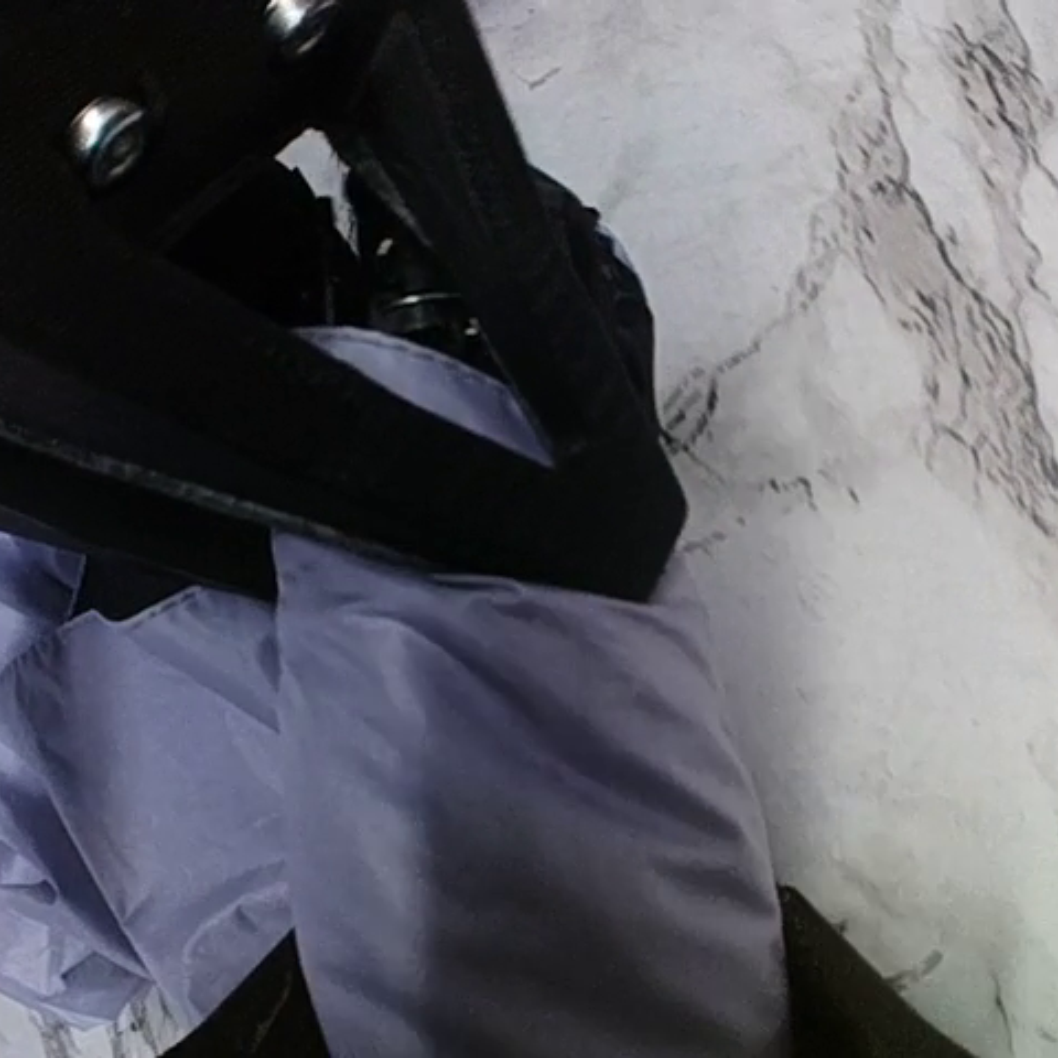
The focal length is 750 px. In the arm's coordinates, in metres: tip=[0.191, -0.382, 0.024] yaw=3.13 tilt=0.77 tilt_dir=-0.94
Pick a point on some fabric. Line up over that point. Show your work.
Fabric: pixel (474, 783)
Going straight down, the gripper lands at: (561, 931)
Gap right in the image ≈ 0.009 m (as if seen from straight overhead; perspective puts the point's pixel left of the landing spot)
Gap up in the image ≈ 0.026 m
Image right, in the arm's axes = (cos(yaw), sin(yaw)) = (cos(3.13), sin(3.13)) = (-1.000, 0.012)
Image up, in the arm's axes = (-sin(yaw), cos(yaw)) = (-0.012, -1.000)
Move = gap right × image right + gap up × image up = 0.009 × (-1.000, 0.012) + 0.026 × (-0.012, -1.000) = (-0.009, -0.026) m
Goal = tip + move = (0.191, -0.382) + (-0.009, -0.026) = (0.182, -0.408) m
Distance to move = √((-0.009)² + (-0.026)²) = 0.028 m
Lined up already (within 0.02 m)? 0.028 ≥ 0.02, so no
